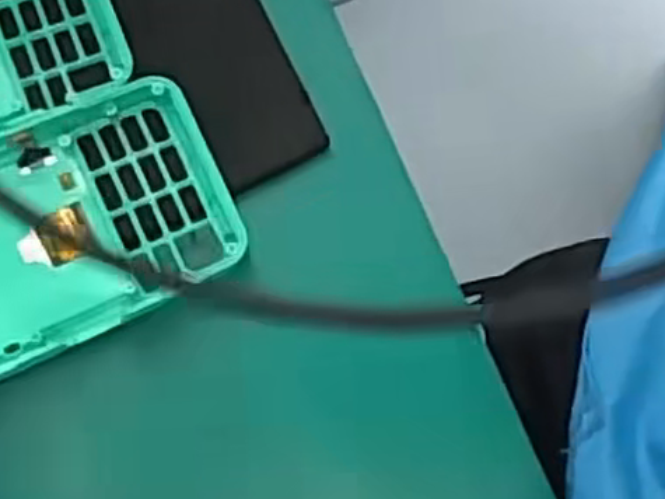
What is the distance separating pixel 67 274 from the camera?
35.0 centimetres

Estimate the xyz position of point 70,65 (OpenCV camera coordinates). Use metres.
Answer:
(-0.096, -0.068, 0.369)

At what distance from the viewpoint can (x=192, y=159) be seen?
0.361 metres

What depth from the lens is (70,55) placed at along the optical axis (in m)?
0.376

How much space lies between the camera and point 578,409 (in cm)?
37.5

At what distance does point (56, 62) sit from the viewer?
372 millimetres

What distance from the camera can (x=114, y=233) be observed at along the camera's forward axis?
35.7 cm

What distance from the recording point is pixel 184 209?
36.3cm

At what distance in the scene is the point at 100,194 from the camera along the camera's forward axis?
0.359 metres

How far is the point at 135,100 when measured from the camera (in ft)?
1.167

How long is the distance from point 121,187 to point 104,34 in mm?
58

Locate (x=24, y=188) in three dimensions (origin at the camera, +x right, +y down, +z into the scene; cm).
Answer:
(-10.8, -2.1, 35.2)

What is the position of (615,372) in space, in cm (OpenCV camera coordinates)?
(10.1, 4.4, 36.5)
